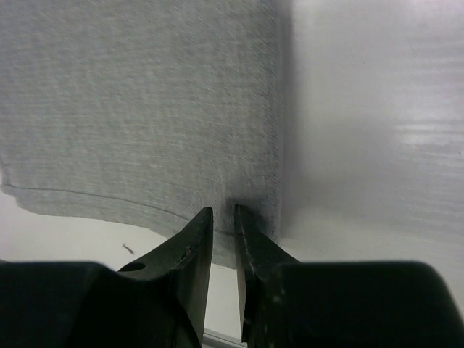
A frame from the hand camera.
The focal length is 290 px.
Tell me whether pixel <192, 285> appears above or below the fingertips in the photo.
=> below
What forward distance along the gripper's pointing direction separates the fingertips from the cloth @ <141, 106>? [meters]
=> 0.054 meters
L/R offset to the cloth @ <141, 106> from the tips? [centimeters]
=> 4.7 centimeters left
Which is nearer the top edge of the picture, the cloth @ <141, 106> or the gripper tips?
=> the cloth @ <141, 106>
